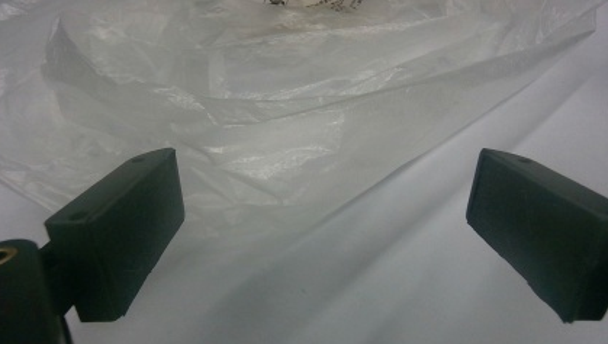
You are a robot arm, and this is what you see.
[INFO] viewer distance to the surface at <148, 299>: 116 mm.
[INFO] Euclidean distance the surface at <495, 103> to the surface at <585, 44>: 130 mm.
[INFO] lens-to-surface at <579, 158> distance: 163 mm.
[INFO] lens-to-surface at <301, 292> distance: 117 mm.
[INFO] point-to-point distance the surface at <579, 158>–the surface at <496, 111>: 48 mm.
